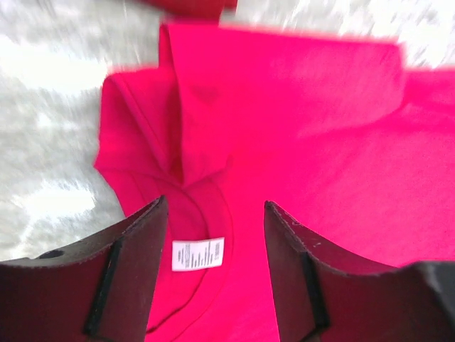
gripper needs to line up with the cloth located at (318, 126) — move left or right?
Options: right | left
Answer: right
The cloth located at (318, 126) stays where it is. Does the tag need to move up or down in the image to get there?
Options: down | up
Answer: up
Would the fingertips stop short of the cloth located at (318, 126) with the gripper advancing 0.2 m?
Options: No | Yes
Answer: No
hand right of the tag?
Options: No | Yes
Answer: Yes
